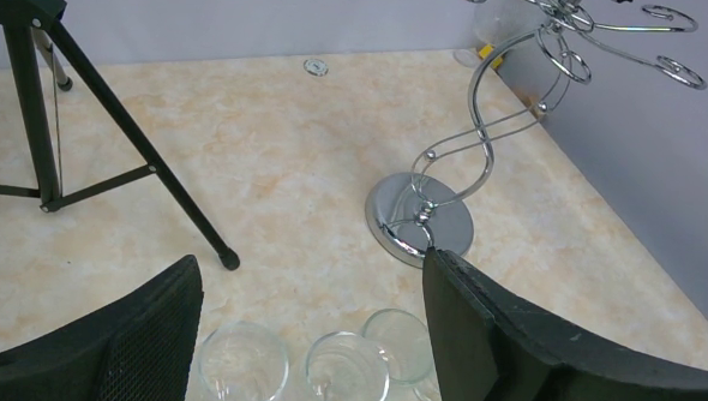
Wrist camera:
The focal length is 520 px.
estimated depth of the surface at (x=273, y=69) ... 80 centimeters
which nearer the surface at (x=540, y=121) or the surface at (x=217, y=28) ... the surface at (x=217, y=28)
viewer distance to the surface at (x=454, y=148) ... 82 centimeters
